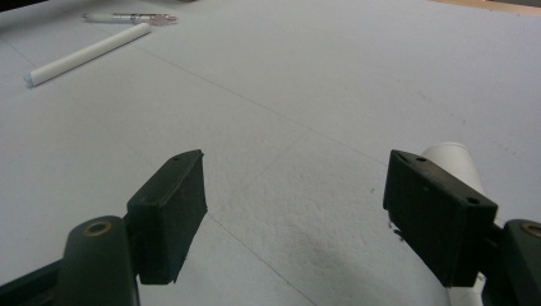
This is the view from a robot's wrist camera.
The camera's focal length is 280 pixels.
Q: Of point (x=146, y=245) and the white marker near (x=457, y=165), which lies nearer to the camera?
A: point (x=146, y=245)
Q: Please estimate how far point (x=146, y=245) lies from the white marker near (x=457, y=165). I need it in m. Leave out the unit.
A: 0.143
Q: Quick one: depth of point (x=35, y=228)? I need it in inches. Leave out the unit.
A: 6.1
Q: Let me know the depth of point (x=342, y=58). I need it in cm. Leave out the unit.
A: 26.5
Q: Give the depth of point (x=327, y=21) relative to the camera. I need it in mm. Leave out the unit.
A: 330
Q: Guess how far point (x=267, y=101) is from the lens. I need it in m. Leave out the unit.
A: 0.224
